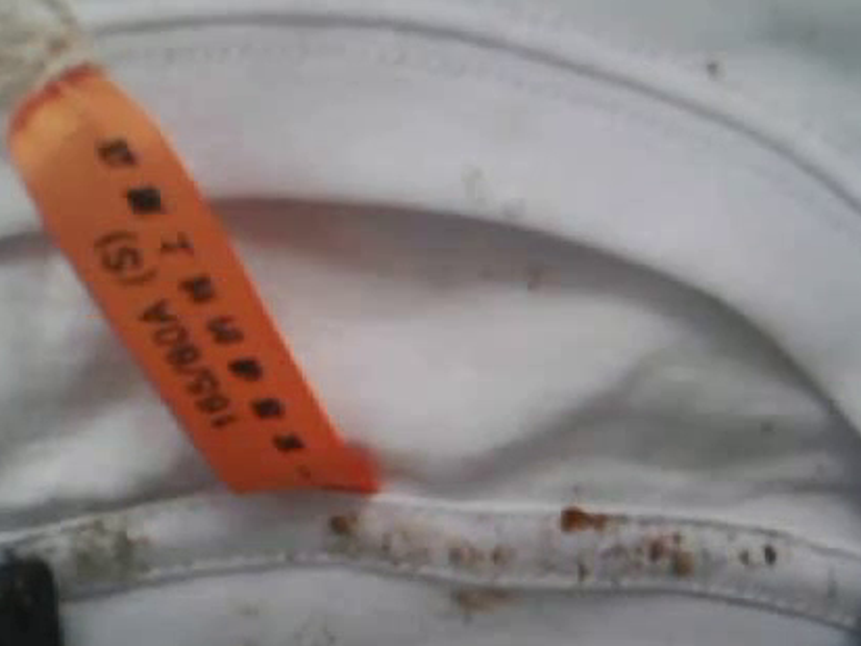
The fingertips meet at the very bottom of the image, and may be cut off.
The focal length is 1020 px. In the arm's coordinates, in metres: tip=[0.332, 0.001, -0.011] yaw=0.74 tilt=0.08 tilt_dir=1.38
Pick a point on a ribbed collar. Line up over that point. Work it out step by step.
Ribbed collar: pixel (482, 590)
Going straight down, the gripper lands at: (468, 624)
Gap right in the image ≈ 0.000 m
Gap up in the image ≈ 0.005 m
Image right, in the arm's axes = (cos(yaw), sin(yaw)) = (cos(0.74), sin(0.74)) = (0.738, 0.674)
Image up, in the arm's axes = (-sin(yaw), cos(yaw)) = (-0.674, 0.738)
Move = gap right × image right + gap up × image up = 0.000 × (0.738, 0.674) + 0.005 × (-0.674, 0.738) = (-0.003, 0.004) m
Goal = tip + move = (0.332, 0.001) + (-0.003, 0.004) = (0.329, 0.005) m
Length of the move = √((-0.003)² + 0.004²) = 0.005 m
Lined up before the move (within 0.02 m)? 0.005 < 0.02, so yes
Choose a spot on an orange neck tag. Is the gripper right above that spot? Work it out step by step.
Orange neck tag: pixel (180, 280)
Going straight down, the gripper lands at: (468, 624)
Gap right in the image ≈ -0.030 m
Gap up in the image ≈ 0.045 m
Image right, in the arm's axes = (cos(yaw), sin(yaw)) = (cos(0.74), sin(0.74)) = (0.738, 0.674)
Image up, in the arm's axes = (-sin(yaw), cos(yaw)) = (-0.674, 0.738)
Move = gap right × image right + gap up × image up = -0.030 × (0.738, 0.674) + 0.045 × (-0.674, 0.738) = (-0.052, 0.013) m
Goal = tip + move = (0.332, 0.001) + (-0.052, 0.013) = (0.280, 0.014) m
Length of the move = √((-0.052)² + 0.013²) = 0.054 m
Lined up (within 0.02 m)? 0.054 ≥ 0.02, so no
